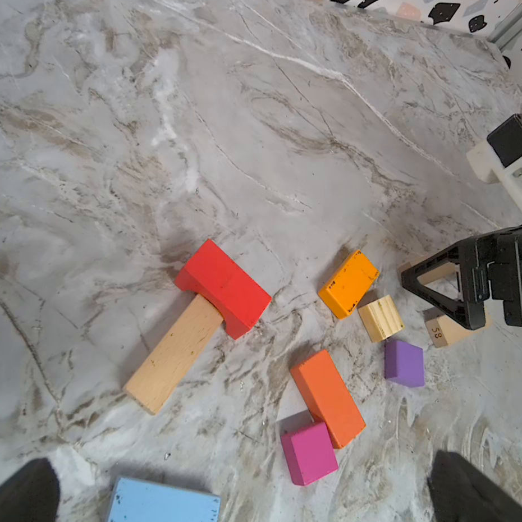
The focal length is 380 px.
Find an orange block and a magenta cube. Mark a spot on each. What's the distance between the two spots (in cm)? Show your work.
Orange block: pixel (318, 379), depth ≈ 28.0 cm
Magenta cube: pixel (307, 445), depth ≈ 25.9 cm
Difference in the image plane ≈ 3.7 cm
Depth difference = 28.0 - 25.9 = 2.1 cm
Distance = √(difference in the image plane² + depth difference²) = √(3.7² + 2.1²) = 4.3 cm
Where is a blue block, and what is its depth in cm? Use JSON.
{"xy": [161, 517], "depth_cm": 21.1}
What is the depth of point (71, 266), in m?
0.253
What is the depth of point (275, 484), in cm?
25.7
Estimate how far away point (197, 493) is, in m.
0.223
